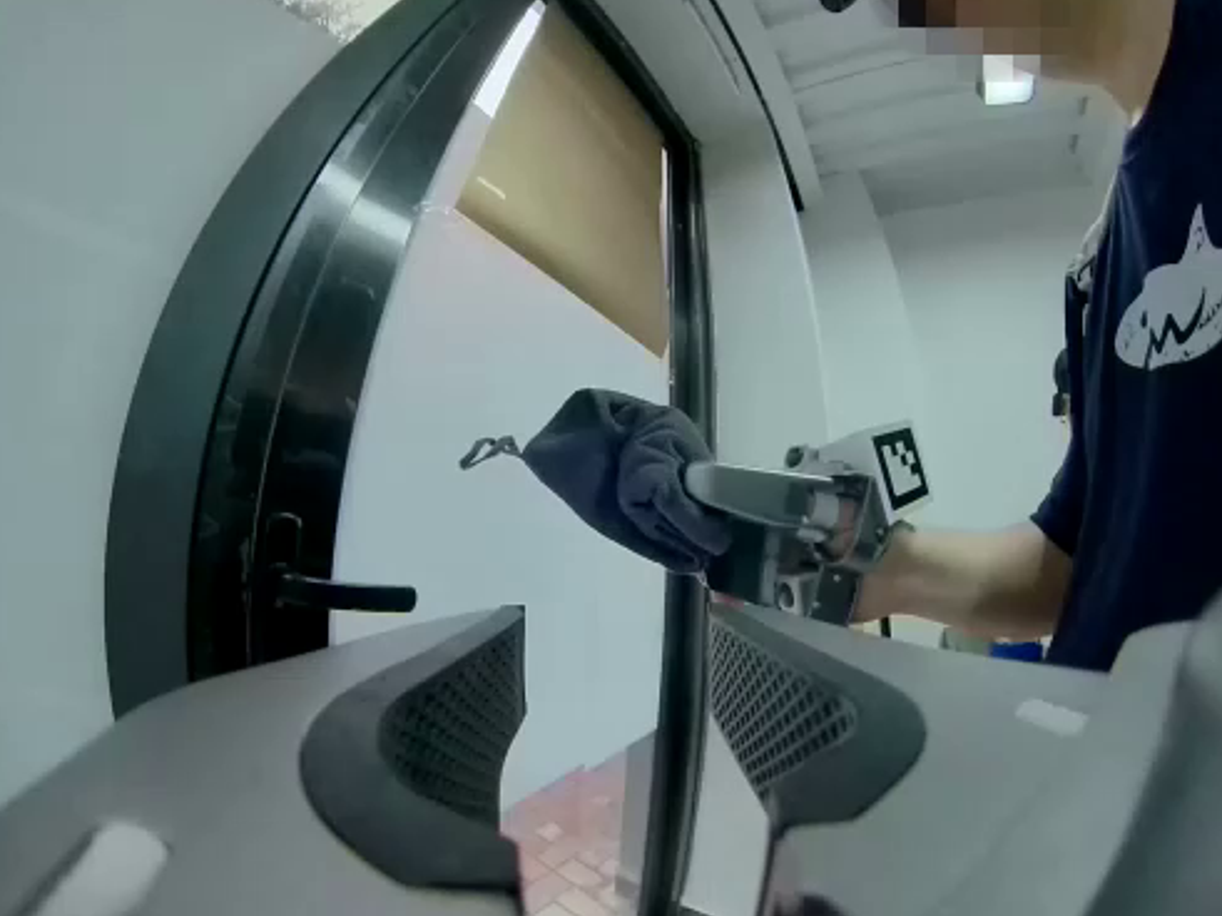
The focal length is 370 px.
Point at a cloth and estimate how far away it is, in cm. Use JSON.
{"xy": [630, 471], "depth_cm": 23.5}
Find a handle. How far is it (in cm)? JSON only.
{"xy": [337, 596], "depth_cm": 24.7}
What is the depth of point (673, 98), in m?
1.04
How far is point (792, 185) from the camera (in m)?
1.38
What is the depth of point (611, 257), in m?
0.71
